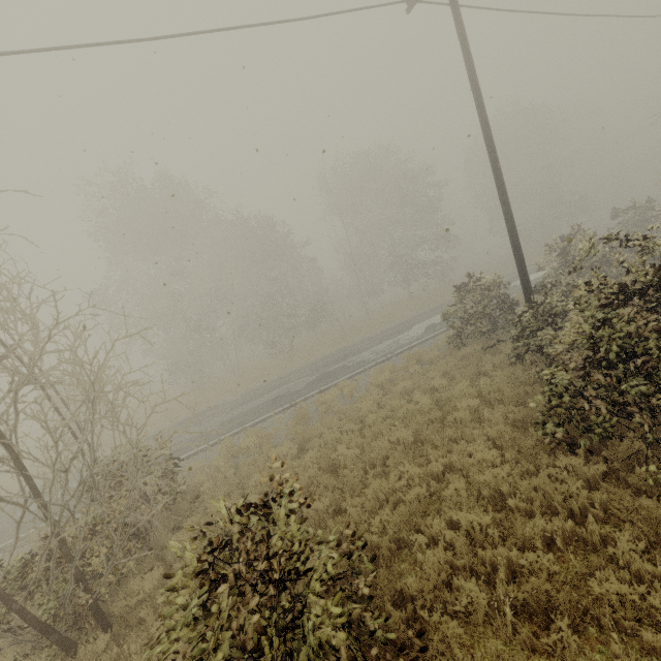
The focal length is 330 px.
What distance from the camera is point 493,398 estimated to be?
31.3 ft

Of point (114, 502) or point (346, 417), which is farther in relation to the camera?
point (346, 417)

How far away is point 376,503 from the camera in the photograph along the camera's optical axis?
23.3 feet

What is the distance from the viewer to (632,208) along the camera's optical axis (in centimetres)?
1991

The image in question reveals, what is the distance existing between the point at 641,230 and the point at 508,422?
2041cm

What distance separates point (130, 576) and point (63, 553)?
188 centimetres

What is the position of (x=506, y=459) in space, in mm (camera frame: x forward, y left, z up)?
(6836, -3642, -2660)

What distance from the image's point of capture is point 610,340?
528 cm

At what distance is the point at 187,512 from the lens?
9.02 meters

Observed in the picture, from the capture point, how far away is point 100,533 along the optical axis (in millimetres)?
6504

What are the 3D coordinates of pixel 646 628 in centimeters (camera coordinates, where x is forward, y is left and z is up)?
(366, -350, -330)

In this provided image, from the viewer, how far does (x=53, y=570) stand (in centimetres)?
587

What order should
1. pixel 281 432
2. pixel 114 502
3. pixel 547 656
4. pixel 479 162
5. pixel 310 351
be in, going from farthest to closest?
pixel 479 162 > pixel 310 351 > pixel 281 432 > pixel 114 502 > pixel 547 656

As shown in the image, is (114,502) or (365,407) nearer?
(114,502)

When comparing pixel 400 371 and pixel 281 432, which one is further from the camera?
pixel 400 371

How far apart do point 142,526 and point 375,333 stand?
62.4 feet

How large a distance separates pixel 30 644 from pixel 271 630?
681 centimetres

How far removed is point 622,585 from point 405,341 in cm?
1544

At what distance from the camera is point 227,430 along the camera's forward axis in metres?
14.8

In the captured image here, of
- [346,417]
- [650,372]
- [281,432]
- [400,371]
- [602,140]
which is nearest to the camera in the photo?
[650,372]
